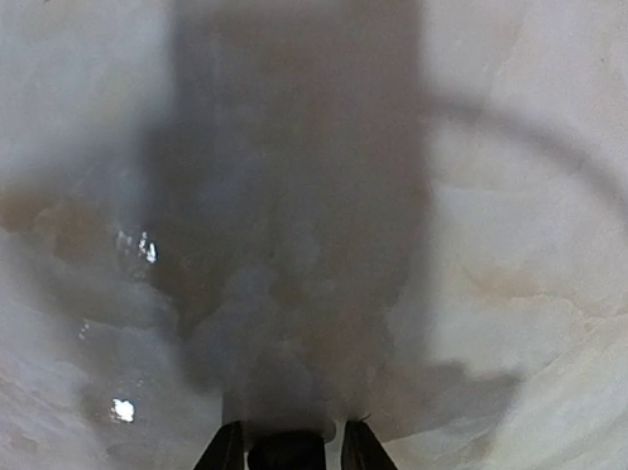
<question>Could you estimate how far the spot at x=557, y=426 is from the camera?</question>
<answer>4.3 inches.</answer>
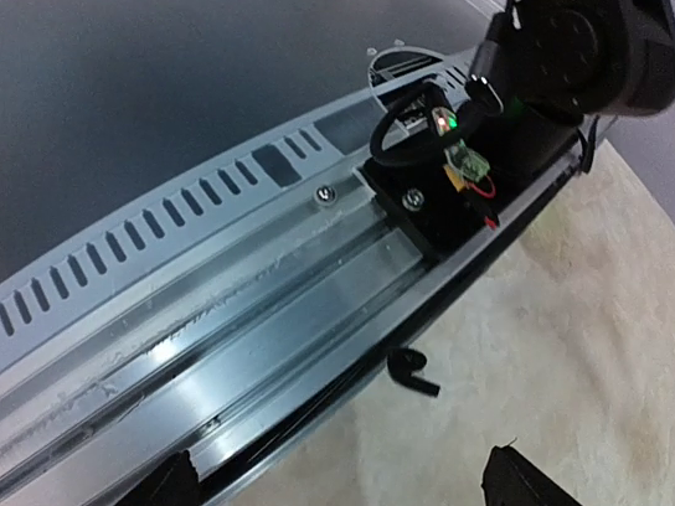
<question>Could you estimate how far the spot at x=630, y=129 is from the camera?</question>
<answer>14.0 inches.</answer>
